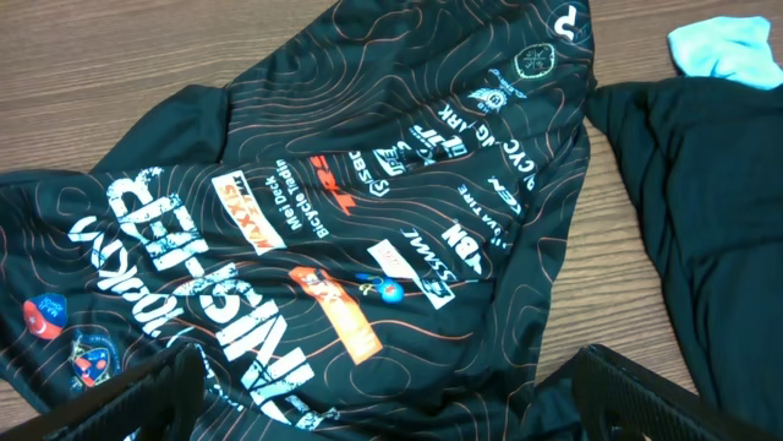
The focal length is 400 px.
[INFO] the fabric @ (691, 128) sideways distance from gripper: 9.9 in to the right
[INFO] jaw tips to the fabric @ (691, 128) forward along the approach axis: 10.3 in
